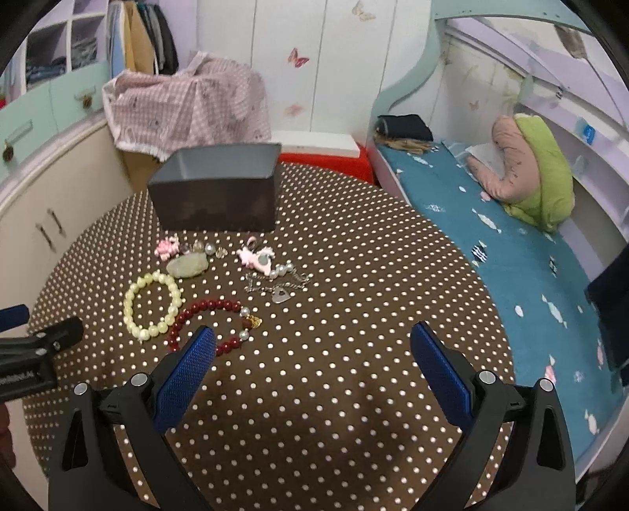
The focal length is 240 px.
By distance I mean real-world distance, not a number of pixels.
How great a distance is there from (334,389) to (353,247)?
0.500ft

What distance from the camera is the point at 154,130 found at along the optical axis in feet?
2.265

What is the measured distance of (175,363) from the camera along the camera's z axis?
74 millimetres

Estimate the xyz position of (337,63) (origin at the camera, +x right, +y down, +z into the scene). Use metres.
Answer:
(0.163, -1.195, 1.100)

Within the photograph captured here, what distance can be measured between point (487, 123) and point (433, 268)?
6.166ft

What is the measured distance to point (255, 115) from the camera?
3.672 ft

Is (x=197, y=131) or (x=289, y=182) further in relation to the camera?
(x=197, y=131)

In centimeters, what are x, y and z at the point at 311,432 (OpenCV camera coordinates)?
(0.1, 11.7, 13.7)

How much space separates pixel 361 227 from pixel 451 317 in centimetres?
14.8

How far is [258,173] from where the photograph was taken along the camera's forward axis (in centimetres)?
29.3

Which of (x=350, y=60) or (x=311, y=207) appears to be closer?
(x=311, y=207)

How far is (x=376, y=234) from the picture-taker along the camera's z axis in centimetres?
27.8

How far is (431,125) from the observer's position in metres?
1.359

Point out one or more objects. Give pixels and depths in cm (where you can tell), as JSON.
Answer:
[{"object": "teal sheet", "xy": [511, 243], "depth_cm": 77.8}, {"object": "red stool", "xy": [325, 157], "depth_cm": 125.5}, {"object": "dark red bead bracelet", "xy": [214, 323]}, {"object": "dark open box", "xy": [217, 193], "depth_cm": 23.0}, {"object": "pale green bead bracelet", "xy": [152, 306]}, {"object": "silver chain", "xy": [280, 286]}]

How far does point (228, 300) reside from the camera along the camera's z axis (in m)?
0.198

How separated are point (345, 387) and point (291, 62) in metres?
1.597

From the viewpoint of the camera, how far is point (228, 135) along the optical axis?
0.915m

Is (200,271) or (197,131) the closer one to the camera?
(200,271)
